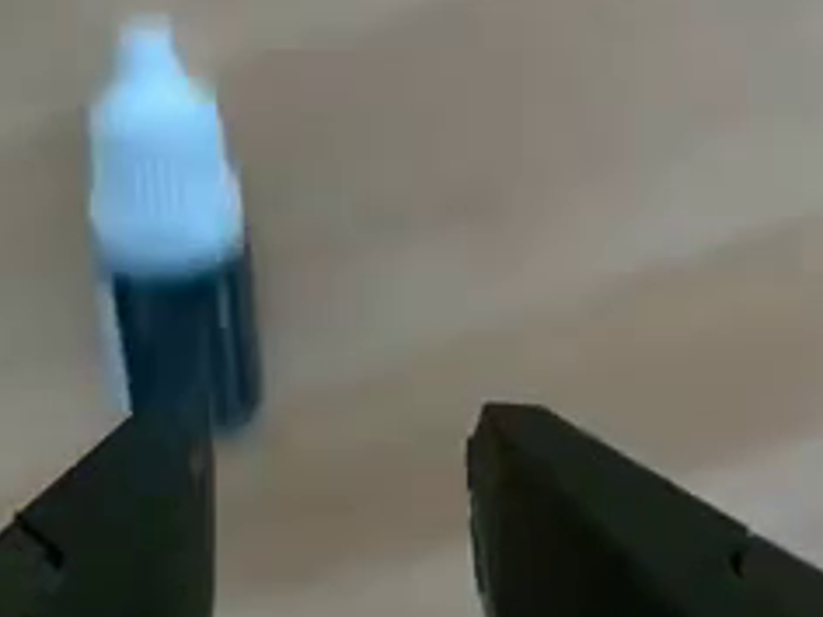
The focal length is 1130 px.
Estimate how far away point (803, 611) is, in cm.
6.5
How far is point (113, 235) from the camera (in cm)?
12.7
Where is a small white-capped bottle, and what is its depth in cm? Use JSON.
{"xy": [162, 179], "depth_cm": 12.4}
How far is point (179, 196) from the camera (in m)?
0.125
